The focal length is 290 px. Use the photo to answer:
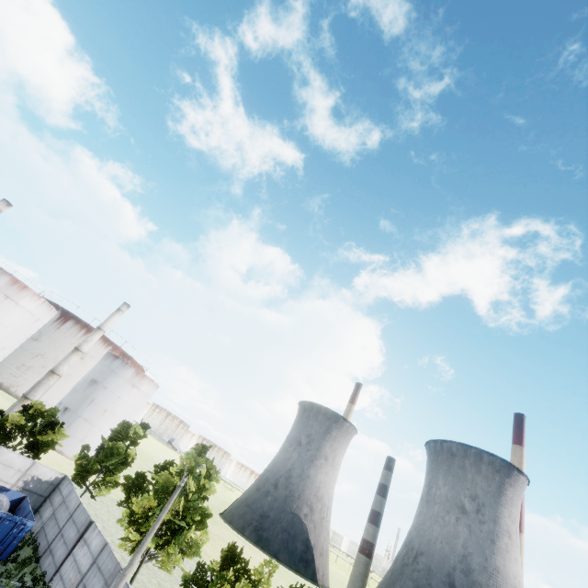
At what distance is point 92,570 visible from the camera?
17.7 meters

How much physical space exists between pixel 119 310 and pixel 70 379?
1591 inches

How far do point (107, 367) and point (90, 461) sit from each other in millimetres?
34046

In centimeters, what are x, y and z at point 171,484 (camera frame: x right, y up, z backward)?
(-915, -1421, -2192)

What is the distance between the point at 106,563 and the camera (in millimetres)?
17531

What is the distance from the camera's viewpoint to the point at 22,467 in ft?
79.2

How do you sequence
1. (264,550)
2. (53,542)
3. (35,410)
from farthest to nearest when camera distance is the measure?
(264,550), (35,410), (53,542)

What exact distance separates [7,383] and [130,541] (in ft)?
269

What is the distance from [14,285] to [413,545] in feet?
317

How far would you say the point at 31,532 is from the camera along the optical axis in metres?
23.1

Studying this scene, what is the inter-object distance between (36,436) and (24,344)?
69835mm

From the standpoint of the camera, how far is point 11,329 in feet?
151

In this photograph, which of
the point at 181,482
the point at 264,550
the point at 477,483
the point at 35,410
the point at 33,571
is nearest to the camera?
the point at 181,482

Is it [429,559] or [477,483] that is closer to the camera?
[429,559]

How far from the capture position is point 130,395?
57250 mm

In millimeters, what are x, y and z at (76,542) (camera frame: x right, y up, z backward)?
(-14585, -16682, -19734)

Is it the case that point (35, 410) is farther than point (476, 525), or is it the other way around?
point (476, 525)

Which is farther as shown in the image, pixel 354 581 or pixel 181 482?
pixel 354 581

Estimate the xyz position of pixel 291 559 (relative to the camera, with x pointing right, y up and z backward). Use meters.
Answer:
(-0.61, -70.51, -77.94)

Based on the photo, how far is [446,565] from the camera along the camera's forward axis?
62.1 metres

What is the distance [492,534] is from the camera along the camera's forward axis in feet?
213

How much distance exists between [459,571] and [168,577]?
6292 cm

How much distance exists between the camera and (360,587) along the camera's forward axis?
251ft
